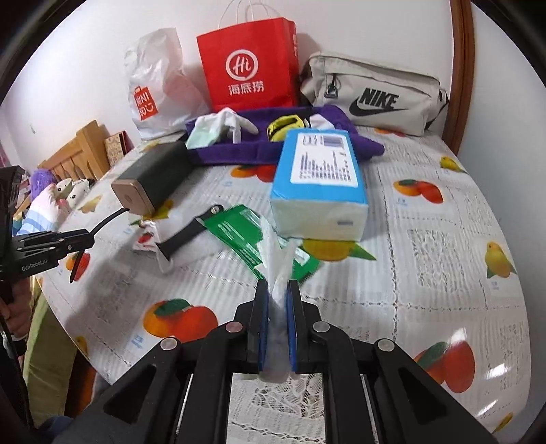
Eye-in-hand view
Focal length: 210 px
Measure the spot at pixel (392, 330) to the spot at pixel (393, 284), straight line.
(a) 0.045 meters (b) 0.029 meters
a
Could you tell me how far apart the spot at pixel (164, 291) and the spot at pixel (330, 259) really are?
(a) 0.171 meters (b) 0.362 meters
a
Which one is closer to the lens, the spot at pixel (392, 330) or the spot at pixel (164, 291), in this image?
(a) the spot at pixel (392, 330) (b) the spot at pixel (164, 291)
a
In the actual world, the spot at pixel (260, 187) is how far from the spot at pixel (190, 71)?
(a) 0.564 meters (b) 0.318 meters (c) 1.001 meters
a
Need the closer of the spot at pixel (260, 187) and the spot at pixel (393, 229) to the camera.
(a) the spot at pixel (393, 229) (b) the spot at pixel (260, 187)
a
Give me the depth of the spot at pixel (190, 71).
(a) 0.491 meters (b) 1.036 meters (c) 2.190 meters (d) 0.232 meters
a
What's the range from the camera to the spot at pixel (393, 284)?
(a) 0.169 meters (b) 0.103 meters
a
